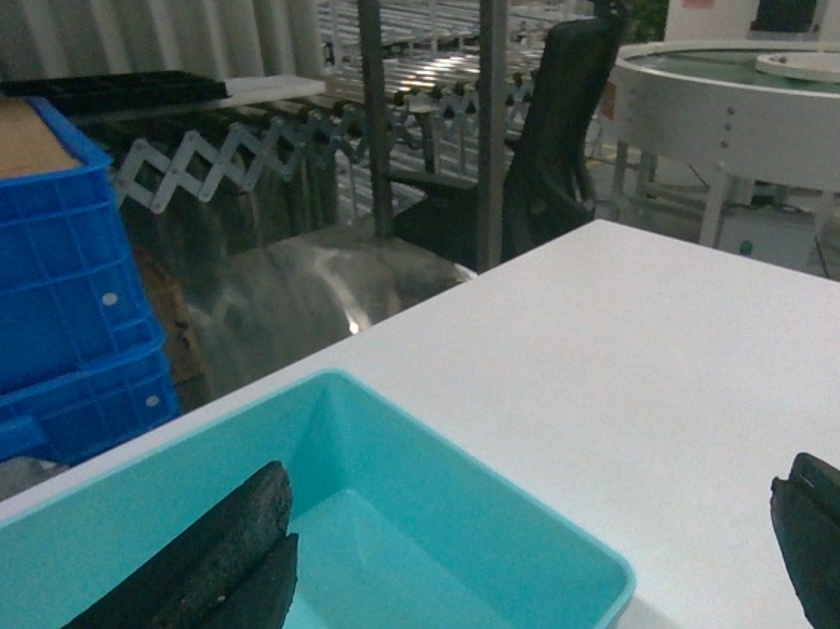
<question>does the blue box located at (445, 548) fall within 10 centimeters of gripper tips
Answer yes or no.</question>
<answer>no</answer>
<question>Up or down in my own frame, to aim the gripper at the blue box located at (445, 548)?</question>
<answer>down</answer>
